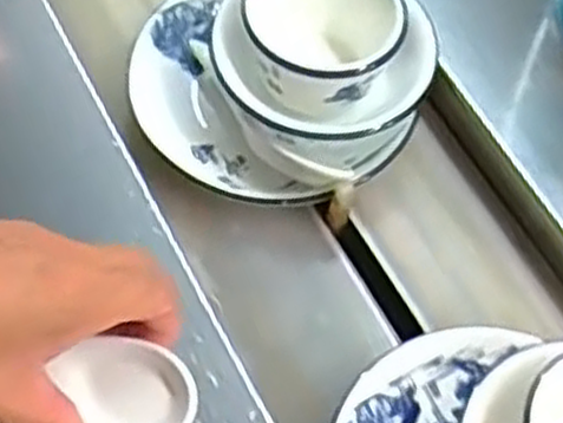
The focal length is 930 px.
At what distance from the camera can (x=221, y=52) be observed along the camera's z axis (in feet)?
1.529

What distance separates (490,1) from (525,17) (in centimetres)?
2.2

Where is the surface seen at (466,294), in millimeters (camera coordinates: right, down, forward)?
(99, 44, 495)

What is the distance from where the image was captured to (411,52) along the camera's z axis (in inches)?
18.20

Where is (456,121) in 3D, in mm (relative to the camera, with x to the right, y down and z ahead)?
(90, -46, 481)

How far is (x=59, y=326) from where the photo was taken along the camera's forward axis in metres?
0.338

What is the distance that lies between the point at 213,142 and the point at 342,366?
139 mm

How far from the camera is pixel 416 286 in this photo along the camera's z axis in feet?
1.629

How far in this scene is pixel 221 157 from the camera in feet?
1.593

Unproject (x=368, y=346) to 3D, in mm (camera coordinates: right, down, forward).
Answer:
(41, 64, 438)

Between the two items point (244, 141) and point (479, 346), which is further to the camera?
point (244, 141)

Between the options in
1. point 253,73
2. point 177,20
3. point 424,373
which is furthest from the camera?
point 177,20

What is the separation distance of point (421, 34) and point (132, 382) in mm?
226

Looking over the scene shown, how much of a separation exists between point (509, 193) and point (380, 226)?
0.227 feet

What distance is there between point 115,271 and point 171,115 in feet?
0.508

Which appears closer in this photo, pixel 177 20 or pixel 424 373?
pixel 424 373

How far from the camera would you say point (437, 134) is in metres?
0.485

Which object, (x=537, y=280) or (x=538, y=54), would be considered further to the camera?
(x=538, y=54)

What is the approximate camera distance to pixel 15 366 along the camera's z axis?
33.7 cm

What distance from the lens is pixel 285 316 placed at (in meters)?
0.461

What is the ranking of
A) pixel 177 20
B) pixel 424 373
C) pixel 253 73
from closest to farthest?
1. pixel 424 373
2. pixel 253 73
3. pixel 177 20

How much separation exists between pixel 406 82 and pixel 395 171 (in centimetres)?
5.0

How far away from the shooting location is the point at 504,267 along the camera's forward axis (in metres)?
0.492
